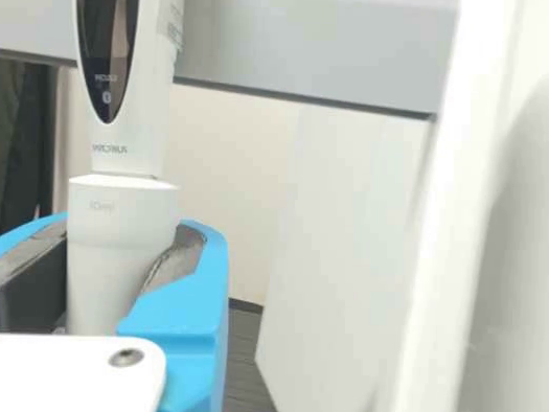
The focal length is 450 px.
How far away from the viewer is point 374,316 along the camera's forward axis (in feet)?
0.937

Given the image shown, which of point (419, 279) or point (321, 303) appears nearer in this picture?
point (419, 279)

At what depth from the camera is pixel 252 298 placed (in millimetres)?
1105

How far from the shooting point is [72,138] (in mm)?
1124

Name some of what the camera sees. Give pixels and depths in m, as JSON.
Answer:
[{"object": "pipette", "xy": [123, 223], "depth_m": 0.107}]

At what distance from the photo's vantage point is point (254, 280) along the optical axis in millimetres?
1094

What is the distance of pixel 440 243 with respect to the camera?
16.2cm

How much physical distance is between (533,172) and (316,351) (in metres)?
0.224

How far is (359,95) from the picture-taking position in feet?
0.563

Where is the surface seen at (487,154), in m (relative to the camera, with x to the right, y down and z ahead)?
(0.074, -0.018, 0.159)

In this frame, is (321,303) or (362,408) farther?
(321,303)

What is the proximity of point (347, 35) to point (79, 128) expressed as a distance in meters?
1.075

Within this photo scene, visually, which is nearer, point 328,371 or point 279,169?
point 328,371

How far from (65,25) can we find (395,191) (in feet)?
0.633

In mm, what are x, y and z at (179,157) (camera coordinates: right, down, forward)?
(-223, -115, 1064)

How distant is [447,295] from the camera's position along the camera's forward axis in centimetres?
16.2

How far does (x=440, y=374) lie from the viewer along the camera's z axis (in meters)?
0.163

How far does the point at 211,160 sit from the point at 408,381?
919 millimetres
